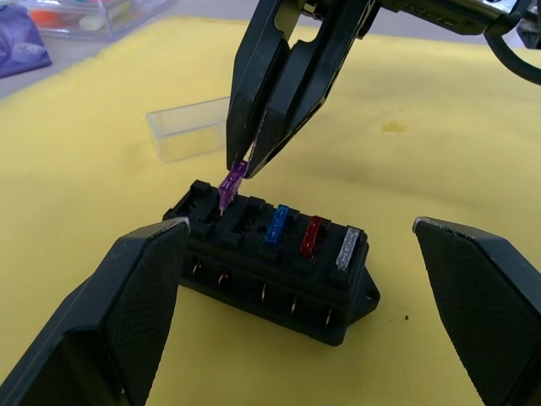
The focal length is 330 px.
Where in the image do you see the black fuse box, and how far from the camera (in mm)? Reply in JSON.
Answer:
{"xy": [280, 280], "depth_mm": 128}

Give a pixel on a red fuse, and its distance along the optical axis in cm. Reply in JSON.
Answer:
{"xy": [312, 237], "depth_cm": 13.1}

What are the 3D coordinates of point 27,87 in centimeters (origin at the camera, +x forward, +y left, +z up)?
(32.4, 23.8, 11.1)

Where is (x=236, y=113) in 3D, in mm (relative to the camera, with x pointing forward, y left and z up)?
(115, 11, 30)

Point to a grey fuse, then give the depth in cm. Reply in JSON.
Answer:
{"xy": [348, 247], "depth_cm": 12.9}

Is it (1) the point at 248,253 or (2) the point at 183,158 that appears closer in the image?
(1) the point at 248,253

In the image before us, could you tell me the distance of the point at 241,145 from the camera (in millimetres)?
120

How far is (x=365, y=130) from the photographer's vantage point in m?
0.260

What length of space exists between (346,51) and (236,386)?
4.90 inches

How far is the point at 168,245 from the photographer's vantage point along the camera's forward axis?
84 mm

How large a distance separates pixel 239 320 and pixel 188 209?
0.174 feet

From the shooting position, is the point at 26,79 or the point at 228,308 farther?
the point at 26,79

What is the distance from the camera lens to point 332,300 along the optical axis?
0.122 metres

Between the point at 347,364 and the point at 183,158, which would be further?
the point at 183,158

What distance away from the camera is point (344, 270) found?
122 millimetres

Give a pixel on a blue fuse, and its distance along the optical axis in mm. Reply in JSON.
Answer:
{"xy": [278, 225], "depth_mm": 135}

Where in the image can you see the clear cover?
(190,127)

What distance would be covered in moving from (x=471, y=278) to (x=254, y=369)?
0.287ft

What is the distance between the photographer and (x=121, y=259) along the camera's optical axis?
6.9 cm

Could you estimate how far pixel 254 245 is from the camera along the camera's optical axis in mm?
134

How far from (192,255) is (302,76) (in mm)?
84

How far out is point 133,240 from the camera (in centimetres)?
7.5
